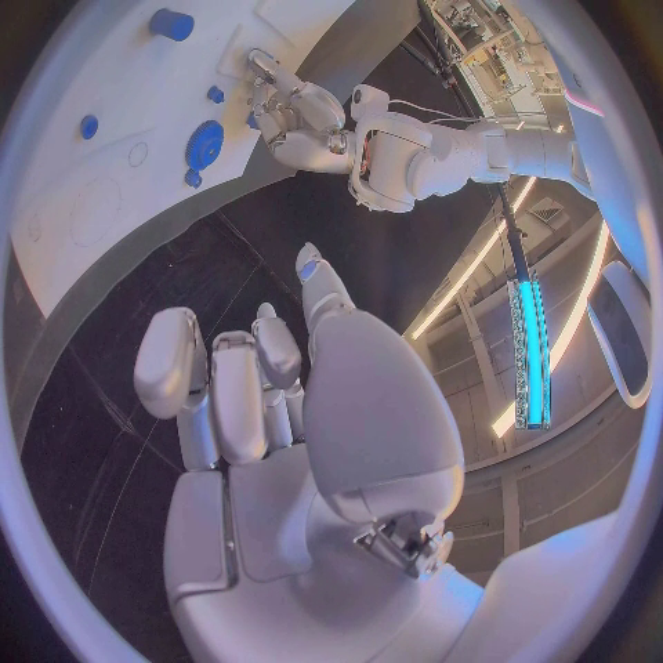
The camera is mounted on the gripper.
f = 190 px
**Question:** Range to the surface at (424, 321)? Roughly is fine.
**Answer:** The surface at (424, 321) sits about 240 centimetres away.

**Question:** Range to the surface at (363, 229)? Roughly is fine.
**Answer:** The surface at (363, 229) sits about 102 centimetres away.

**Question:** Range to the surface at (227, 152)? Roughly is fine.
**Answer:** The surface at (227, 152) sits about 23 centimetres away.

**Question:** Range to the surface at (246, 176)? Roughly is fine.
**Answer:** The surface at (246, 176) sits about 35 centimetres away.

